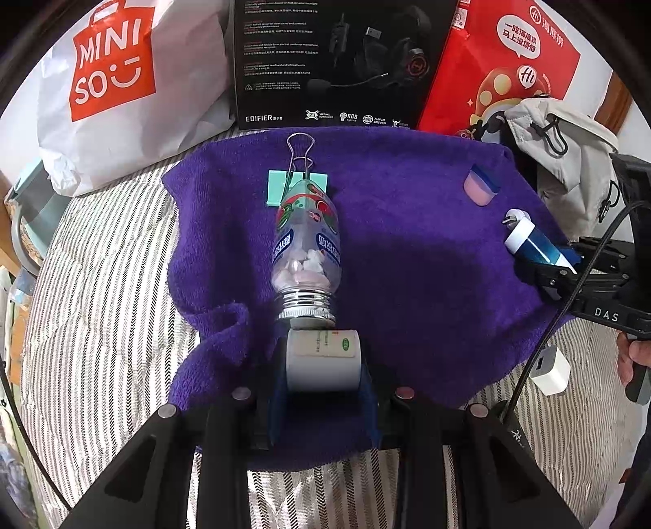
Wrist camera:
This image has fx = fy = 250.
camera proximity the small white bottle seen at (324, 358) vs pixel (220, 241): small white bottle seen at (324, 358)
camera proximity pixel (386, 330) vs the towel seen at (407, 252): pixel (386, 330)
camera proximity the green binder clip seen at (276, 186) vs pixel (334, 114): green binder clip seen at (276, 186)
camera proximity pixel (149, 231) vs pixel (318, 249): pixel (318, 249)
